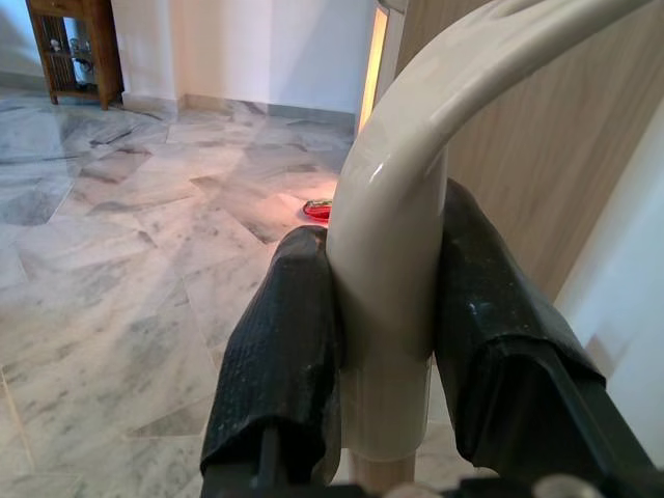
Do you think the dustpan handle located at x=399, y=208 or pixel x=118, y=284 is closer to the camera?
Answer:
dustpan handle located at x=399, y=208
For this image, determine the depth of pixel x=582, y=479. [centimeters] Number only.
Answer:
7.1
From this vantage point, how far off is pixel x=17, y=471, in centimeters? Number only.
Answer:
76.5
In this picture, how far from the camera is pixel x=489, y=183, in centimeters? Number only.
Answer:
80.7
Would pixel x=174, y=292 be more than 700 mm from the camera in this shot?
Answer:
yes
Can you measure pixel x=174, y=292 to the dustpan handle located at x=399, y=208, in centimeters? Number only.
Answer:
124.7
